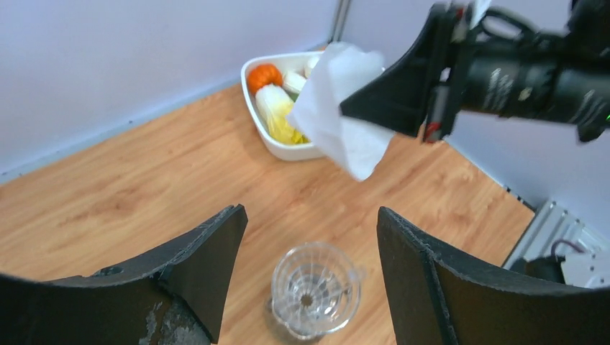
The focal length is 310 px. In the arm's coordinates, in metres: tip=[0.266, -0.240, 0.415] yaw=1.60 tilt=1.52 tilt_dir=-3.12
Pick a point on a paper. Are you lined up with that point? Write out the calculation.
Paper: at (352, 140)
Where the gripper would land if lowered straight down: (268, 340)
Gap right in the image ≈ 0.055 m
Gap up in the image ≈ 0.126 m
Image right, in the arm's axes = (cos(yaw), sin(yaw)) = (cos(1.60), sin(1.60)) = (-0.029, 1.000)
Image up, in the arm's axes = (-sin(yaw), cos(yaw)) = (-1.000, -0.029)
Move = gap right · image right + gap up · image up = 0.055 · (-0.029, 1.000) + 0.126 · (-1.000, -0.029) = (-0.128, 0.051) m
Target = tip + move = (0.266, -0.240) + (-0.128, 0.051) = (0.138, -0.189) m
Distance to move = √((-0.128)² + 0.051²) = 0.138 m
Lined up (within 0.02 m)? 0.138 ≥ 0.02, so no
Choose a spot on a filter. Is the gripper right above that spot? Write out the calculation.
Filter: at (316, 279)
Where the gripper would land if lowered straight down: (268, 340)
Gap right in the image ≈ 0.055 m
Gap up in the image ≈ 0.058 m
Image right, in the arm's axes = (cos(yaw), sin(yaw)) = (cos(1.60), sin(1.60)) = (-0.029, 1.000)
Image up, in the arm's axes = (-sin(yaw), cos(yaw)) = (-1.000, -0.029)
Move = gap right · image right + gap up · image up = 0.055 · (-0.029, 1.000) + 0.058 · (-1.000, -0.029) = (-0.060, 0.053) m
Target = tip + move = (0.266, -0.240) + (-0.060, 0.053) = (0.206, -0.187) m
Distance to move = √((-0.060)² + 0.053²) = 0.080 m
Lined up (within 0.02 m)? 0.080 ≥ 0.02, so no
